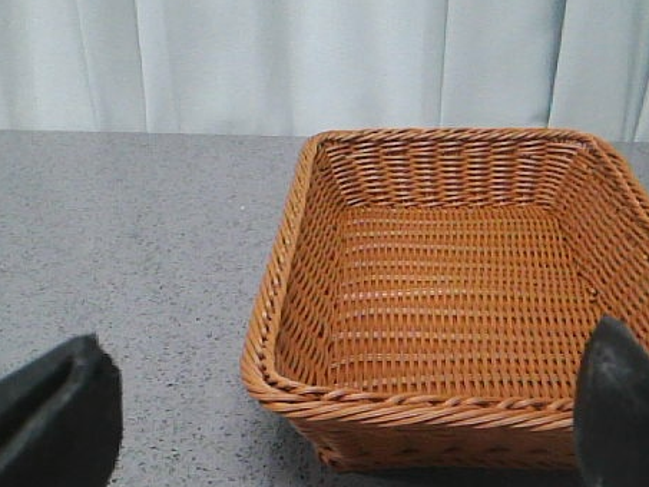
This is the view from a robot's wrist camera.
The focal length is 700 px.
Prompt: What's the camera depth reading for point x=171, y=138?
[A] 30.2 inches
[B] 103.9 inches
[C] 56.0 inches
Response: A

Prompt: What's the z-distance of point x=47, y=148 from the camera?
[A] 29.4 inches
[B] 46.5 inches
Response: A

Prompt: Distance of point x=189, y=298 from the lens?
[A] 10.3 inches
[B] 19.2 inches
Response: B

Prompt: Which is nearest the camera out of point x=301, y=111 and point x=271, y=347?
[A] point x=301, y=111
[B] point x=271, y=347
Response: B

